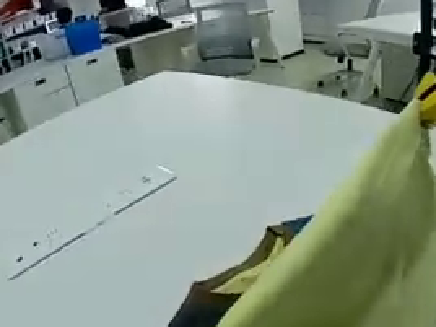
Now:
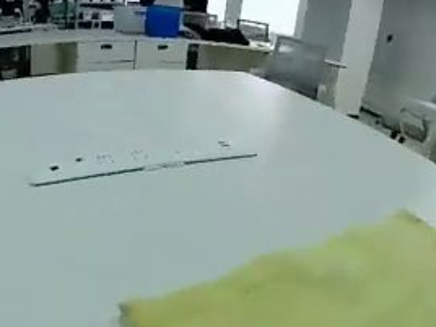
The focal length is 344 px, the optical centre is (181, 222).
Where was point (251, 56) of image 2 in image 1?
[178, 36]
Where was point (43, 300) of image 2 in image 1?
out of view
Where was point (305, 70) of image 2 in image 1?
[232, 30]
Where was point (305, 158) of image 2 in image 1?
[221, 161]
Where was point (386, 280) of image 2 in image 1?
hidden
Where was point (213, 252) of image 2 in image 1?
[145, 294]
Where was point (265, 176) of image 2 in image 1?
[184, 199]
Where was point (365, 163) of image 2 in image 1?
[281, 139]
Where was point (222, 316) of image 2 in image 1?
out of view
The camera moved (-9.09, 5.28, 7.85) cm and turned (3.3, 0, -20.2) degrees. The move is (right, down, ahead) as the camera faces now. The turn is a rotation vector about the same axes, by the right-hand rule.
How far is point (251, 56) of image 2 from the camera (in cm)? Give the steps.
Match in image 1: (178, 36)
Lens distortion: too large to triangulate
Estimated depth ≈ 282.7 cm
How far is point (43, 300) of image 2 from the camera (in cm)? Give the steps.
Match in image 1: out of view, so can't triangulate
Estimated depth ≈ 20.9 cm
